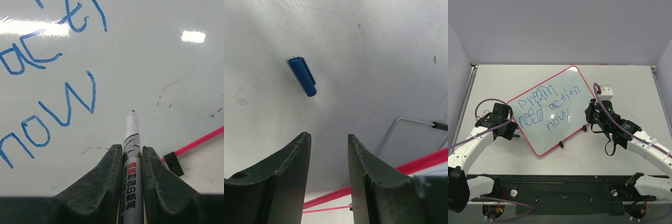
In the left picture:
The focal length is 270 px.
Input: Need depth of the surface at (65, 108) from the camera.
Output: It's roughly 29.1 centimetres from the lens.
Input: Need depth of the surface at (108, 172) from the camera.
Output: It's roughly 10.2 centimetres from the lens.
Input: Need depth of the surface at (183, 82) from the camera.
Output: It's roughly 27.1 centimetres from the lens.
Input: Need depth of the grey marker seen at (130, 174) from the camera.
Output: It's roughly 11.6 centimetres from the lens.
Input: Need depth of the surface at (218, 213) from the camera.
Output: It's roughly 3.0 centimetres from the lens.
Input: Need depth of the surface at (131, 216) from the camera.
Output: It's roughly 9.5 centimetres from the lens.
